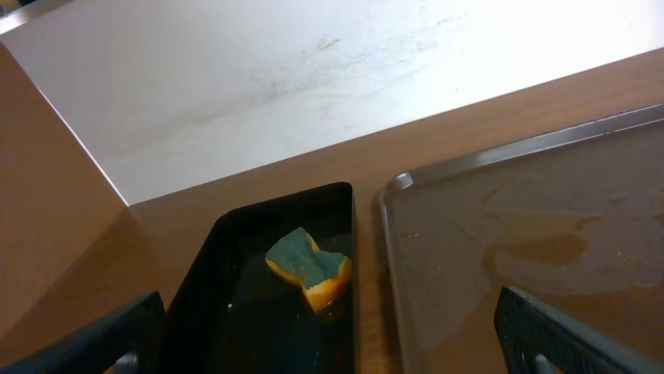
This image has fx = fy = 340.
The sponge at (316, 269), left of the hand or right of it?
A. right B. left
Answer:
B
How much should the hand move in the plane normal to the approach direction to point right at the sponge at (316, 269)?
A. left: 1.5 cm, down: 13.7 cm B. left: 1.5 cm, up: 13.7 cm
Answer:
A
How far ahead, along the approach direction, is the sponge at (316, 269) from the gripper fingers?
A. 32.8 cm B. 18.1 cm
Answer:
B
